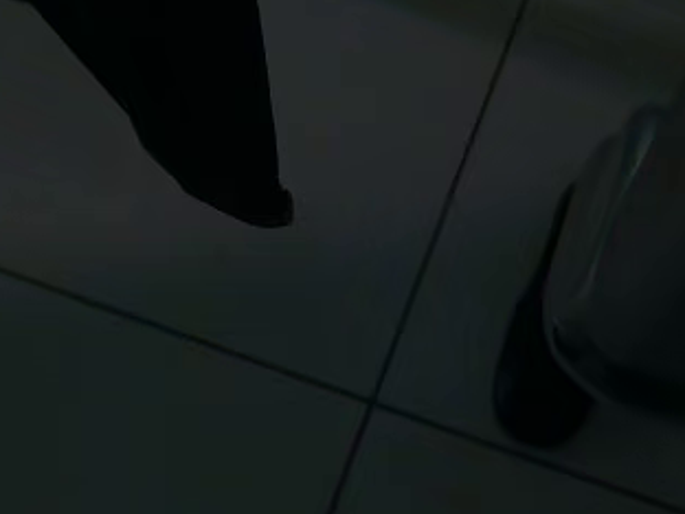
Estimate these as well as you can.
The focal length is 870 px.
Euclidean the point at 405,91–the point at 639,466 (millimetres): 292
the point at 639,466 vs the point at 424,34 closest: point at 639,466
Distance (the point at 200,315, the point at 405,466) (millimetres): 164
